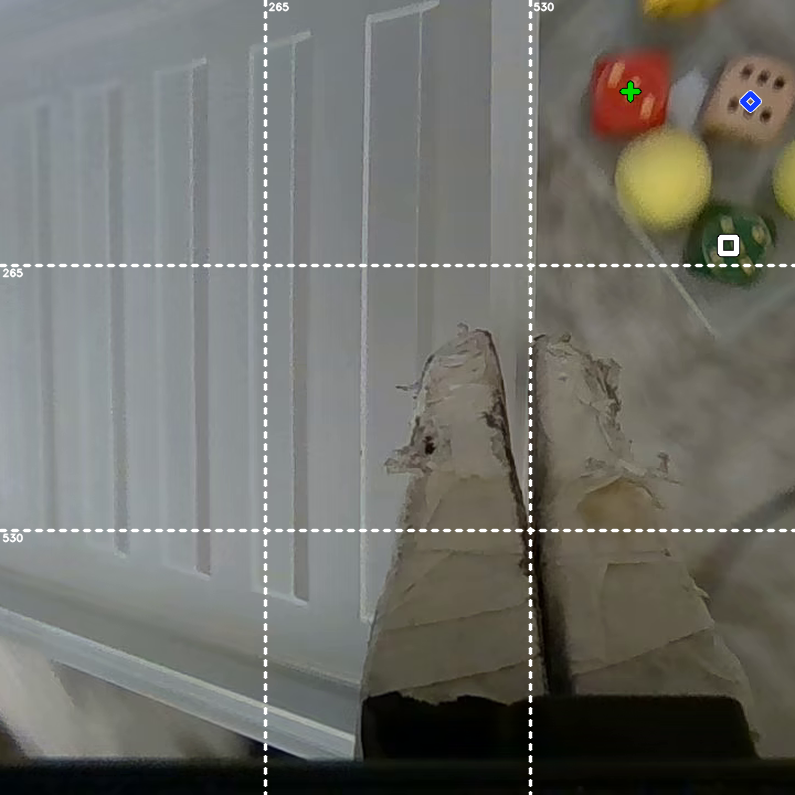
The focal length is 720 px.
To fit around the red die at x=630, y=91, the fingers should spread 2.1 in.
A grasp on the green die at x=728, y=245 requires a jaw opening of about 2.2 in.
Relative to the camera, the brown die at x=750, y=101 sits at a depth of 18.7 in.
